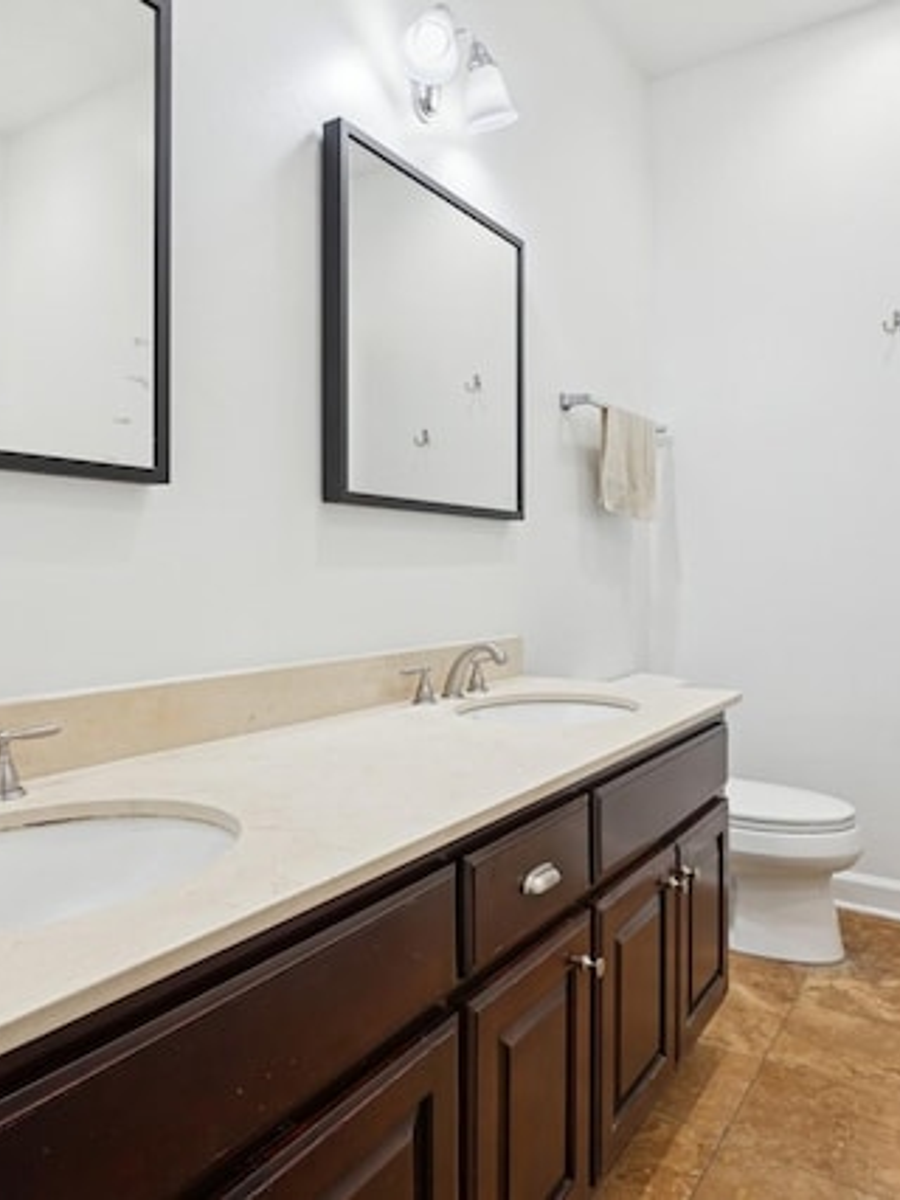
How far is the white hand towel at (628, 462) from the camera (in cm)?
238.7
